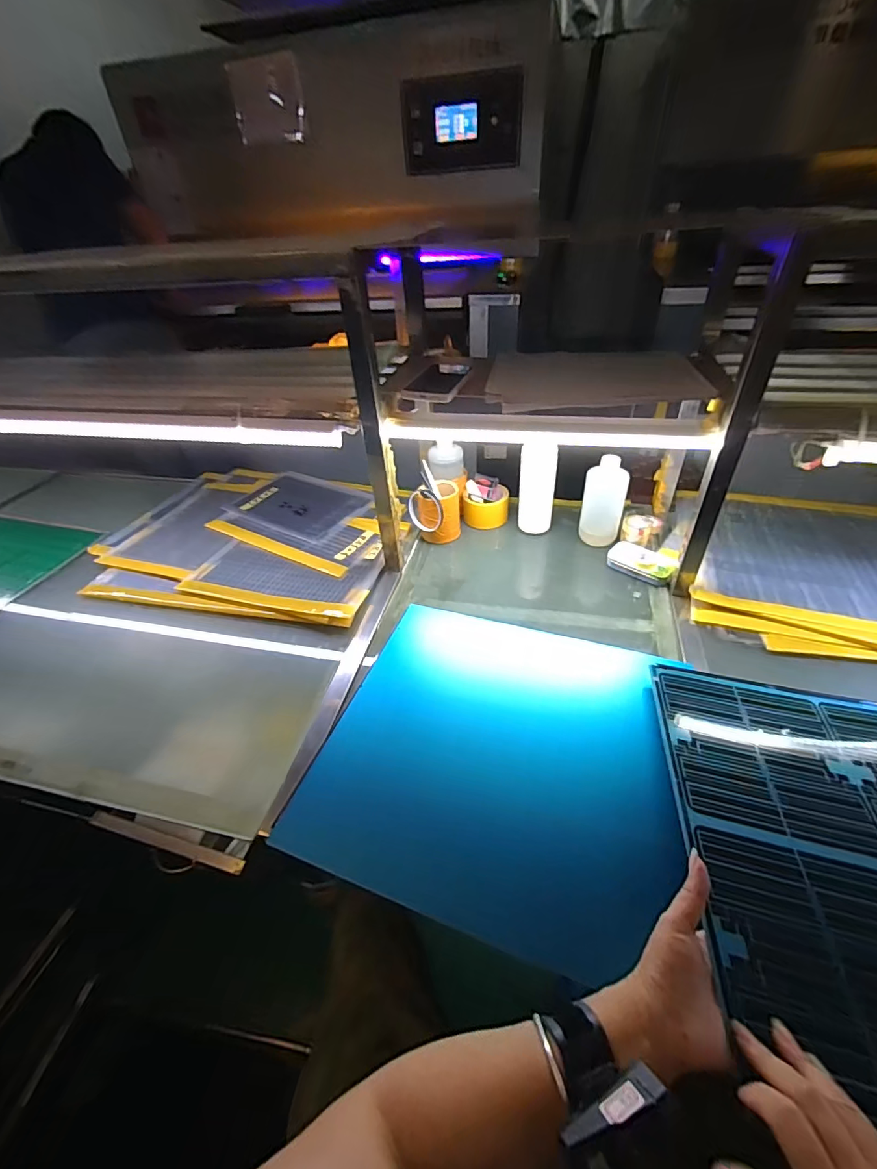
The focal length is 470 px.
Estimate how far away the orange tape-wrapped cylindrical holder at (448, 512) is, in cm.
94.8
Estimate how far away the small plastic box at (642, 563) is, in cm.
83.9
